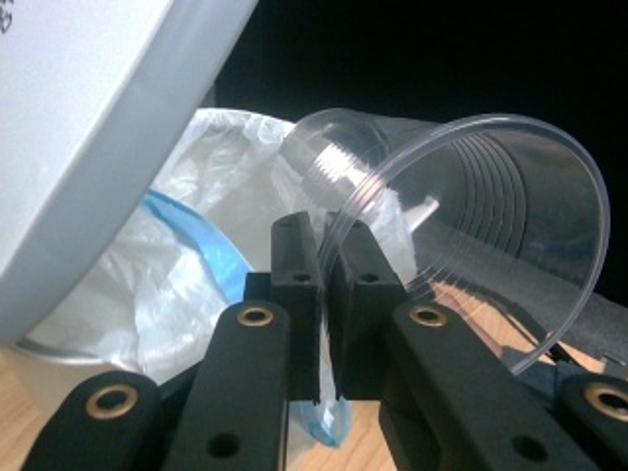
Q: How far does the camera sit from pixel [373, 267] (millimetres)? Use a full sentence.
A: The range from the camera to pixel [373, 267] is 87 millimetres.
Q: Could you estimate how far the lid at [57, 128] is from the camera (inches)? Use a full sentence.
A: The lid at [57, 128] is at a depth of 3.8 inches.
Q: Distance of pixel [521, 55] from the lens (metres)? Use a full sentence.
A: The distance from the camera to pixel [521, 55] is 1.078 metres.
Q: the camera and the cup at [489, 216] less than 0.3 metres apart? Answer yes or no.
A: yes
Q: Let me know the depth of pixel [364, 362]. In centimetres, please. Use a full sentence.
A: From the lens, pixel [364, 362] is about 8.4 centimetres away.
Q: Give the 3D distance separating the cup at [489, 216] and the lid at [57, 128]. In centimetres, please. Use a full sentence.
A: The cup at [489, 216] and the lid at [57, 128] are 15.8 centimetres apart.
